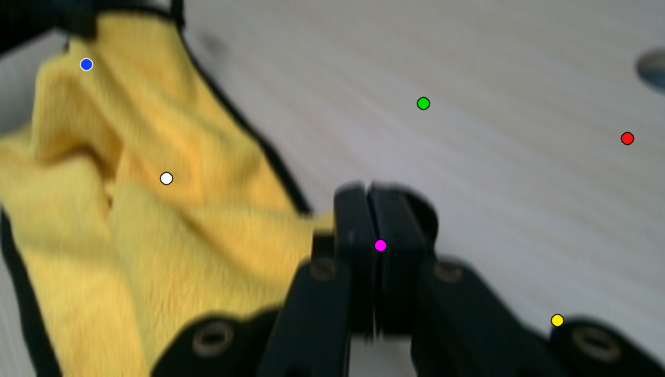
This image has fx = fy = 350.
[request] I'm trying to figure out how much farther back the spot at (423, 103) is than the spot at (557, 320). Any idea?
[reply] 0.092 m
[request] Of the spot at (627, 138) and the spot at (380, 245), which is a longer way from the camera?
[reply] The spot at (627, 138)
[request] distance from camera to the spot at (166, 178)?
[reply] 0.237 m
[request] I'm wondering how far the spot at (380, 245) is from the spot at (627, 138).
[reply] 0.220 m
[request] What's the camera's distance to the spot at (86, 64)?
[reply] 0.236 m
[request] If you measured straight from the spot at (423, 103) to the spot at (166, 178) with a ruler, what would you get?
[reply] 0.191 m
